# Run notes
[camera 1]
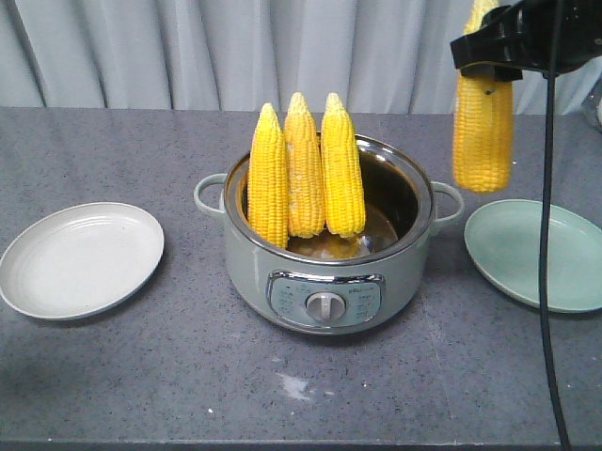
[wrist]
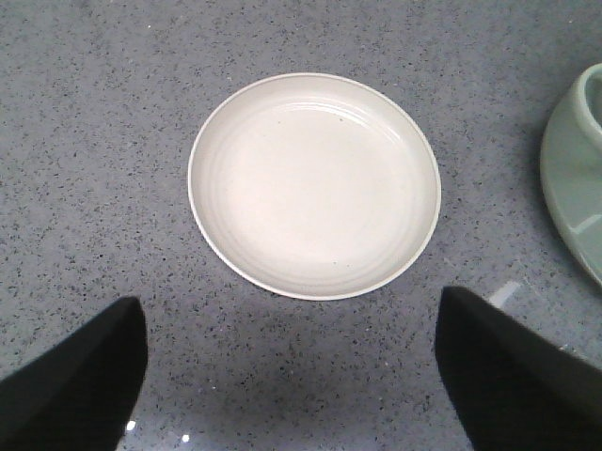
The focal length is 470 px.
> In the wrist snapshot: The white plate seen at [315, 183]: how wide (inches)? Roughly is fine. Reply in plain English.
Edge to edge, the white plate seen at [315, 183] spans 8 in.
